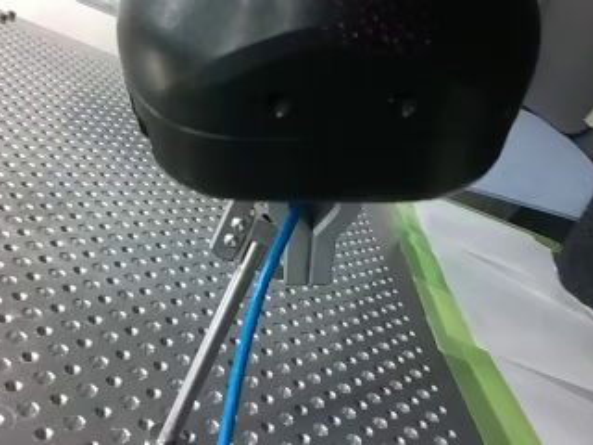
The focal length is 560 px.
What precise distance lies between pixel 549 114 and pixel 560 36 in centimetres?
17.2

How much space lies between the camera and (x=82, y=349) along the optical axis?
27.5 cm

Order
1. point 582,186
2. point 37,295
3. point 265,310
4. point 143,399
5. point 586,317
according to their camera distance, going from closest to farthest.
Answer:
1. point 143,399
2. point 37,295
3. point 265,310
4. point 586,317
5. point 582,186

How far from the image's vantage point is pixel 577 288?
80.2 cm

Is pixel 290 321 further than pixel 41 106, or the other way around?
pixel 41 106

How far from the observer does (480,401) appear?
0.391m

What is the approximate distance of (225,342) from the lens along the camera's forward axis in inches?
12.87

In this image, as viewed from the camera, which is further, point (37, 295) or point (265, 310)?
point (265, 310)

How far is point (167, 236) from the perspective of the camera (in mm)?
407

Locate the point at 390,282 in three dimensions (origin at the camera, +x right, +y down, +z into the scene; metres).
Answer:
(0.082, 0.053, 0.501)

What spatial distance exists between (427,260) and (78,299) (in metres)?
0.382

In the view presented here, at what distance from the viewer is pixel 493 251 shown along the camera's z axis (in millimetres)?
740

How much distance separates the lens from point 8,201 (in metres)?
0.361

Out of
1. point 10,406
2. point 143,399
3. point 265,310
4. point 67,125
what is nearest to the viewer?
point 10,406

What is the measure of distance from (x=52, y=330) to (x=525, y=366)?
37.1 cm

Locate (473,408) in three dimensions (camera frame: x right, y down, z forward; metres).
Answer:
(0.118, 0.124, 0.379)

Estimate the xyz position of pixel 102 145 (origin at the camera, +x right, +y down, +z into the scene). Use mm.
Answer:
(-174, -69, 502)

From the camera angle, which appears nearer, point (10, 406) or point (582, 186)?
point (10, 406)

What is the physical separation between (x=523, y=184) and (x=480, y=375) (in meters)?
0.633

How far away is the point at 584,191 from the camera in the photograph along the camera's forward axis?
3.413ft

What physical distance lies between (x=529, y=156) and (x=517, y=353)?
0.710m

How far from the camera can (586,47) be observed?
1.258 meters

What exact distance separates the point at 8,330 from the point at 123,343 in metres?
0.056
